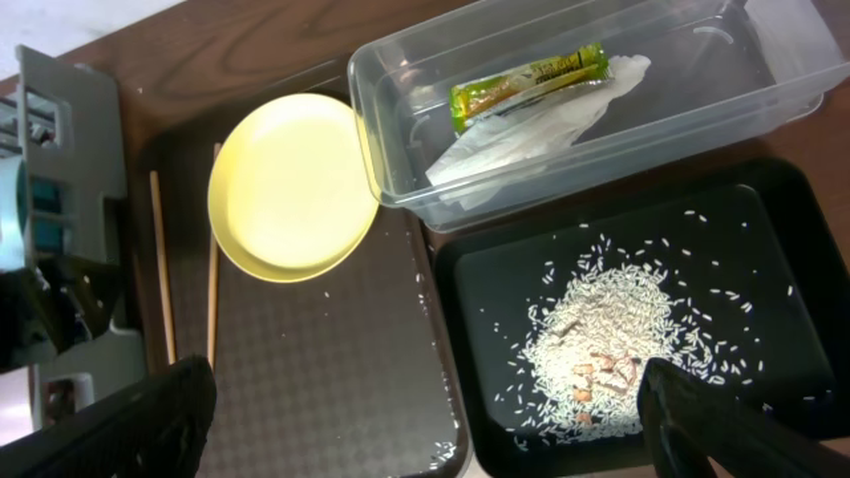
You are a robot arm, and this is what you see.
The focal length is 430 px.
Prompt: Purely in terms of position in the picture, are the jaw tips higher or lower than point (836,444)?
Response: higher

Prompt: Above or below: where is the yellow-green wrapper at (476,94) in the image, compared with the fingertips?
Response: above

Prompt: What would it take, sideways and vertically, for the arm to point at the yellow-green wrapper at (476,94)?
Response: right by 4.6 cm, up by 2.8 cm

